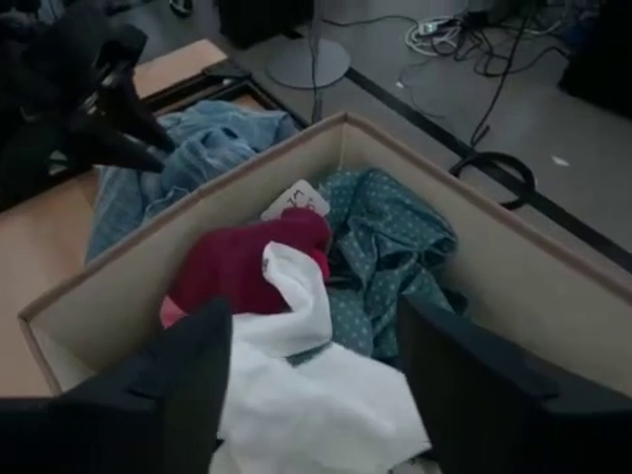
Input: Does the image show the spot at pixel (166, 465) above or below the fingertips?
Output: below
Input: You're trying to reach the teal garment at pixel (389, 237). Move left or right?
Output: right
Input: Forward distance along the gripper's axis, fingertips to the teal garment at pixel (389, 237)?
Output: about 220 millimetres
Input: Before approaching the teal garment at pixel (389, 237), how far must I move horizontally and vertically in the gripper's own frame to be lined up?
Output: right 80 millimetres, then down 62 millimetres
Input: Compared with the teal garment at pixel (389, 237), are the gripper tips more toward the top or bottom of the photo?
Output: bottom
